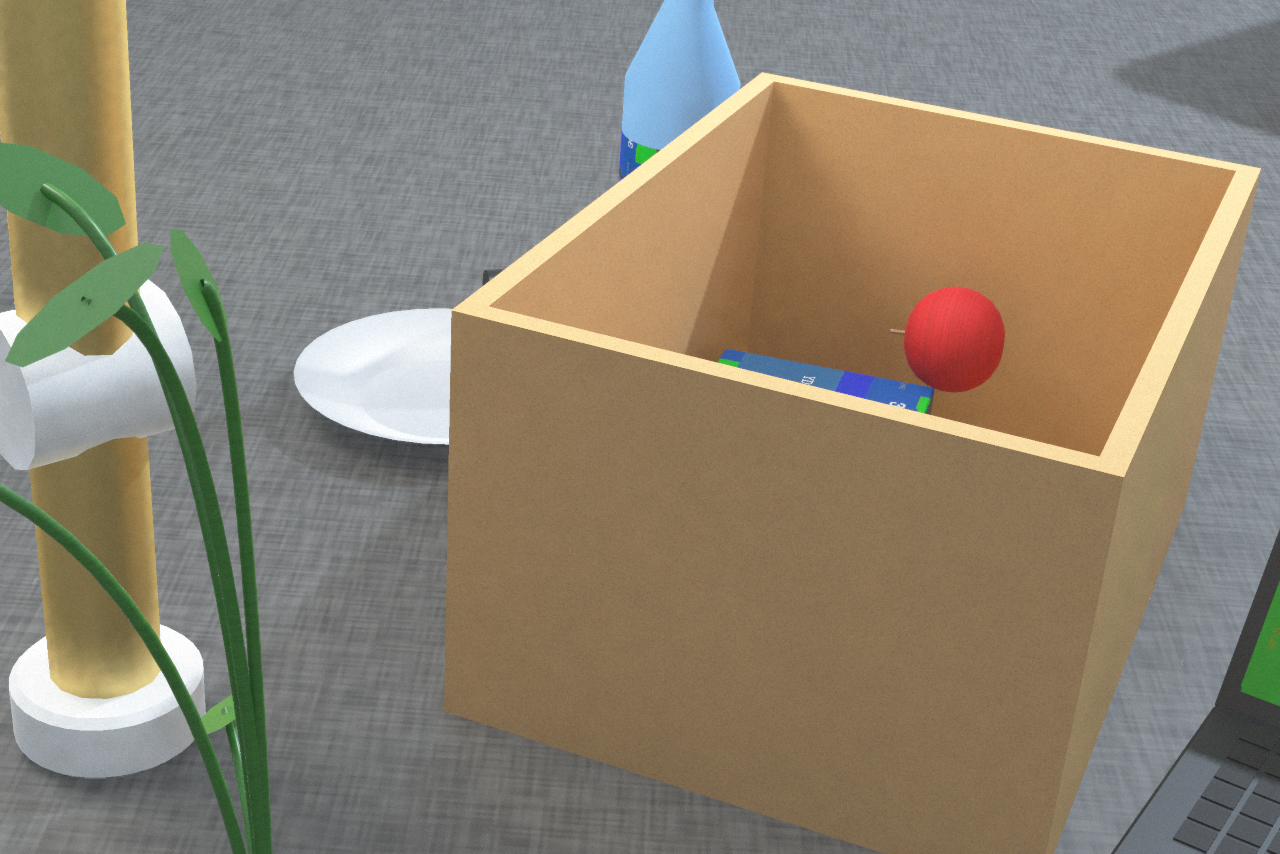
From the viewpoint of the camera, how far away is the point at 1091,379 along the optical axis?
1.178 metres

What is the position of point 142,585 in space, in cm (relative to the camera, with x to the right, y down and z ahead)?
(-22.7, 7.2, 89.1)

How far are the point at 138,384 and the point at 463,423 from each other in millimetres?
146

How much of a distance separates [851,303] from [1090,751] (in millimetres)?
363

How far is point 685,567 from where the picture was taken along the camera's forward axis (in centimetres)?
87.3

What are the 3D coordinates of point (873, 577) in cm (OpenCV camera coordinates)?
(10.0, 6.5, 83.6)

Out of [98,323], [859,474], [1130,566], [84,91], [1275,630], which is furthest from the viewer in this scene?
[1275,630]

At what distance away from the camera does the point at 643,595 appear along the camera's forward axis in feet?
2.918

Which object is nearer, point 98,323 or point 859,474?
point 98,323

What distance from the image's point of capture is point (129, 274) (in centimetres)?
47.4

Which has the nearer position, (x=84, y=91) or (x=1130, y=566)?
(x=84, y=91)

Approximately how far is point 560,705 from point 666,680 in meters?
0.062

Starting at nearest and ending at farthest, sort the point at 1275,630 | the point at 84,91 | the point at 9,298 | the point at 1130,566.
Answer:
the point at 84,91
the point at 1130,566
the point at 1275,630
the point at 9,298

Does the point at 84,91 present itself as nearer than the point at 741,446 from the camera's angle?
Yes

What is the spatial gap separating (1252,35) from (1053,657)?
1.496 m

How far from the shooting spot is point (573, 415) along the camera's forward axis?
2.832 feet

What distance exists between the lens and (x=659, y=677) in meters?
0.906

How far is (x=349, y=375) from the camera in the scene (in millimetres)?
1265

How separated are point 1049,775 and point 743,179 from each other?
45.9cm

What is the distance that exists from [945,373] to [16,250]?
539mm

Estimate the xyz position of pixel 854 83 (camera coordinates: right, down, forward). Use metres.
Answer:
(0.208, -0.333, 1.892)

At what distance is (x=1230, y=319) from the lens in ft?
4.765

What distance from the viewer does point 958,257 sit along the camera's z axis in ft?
3.870
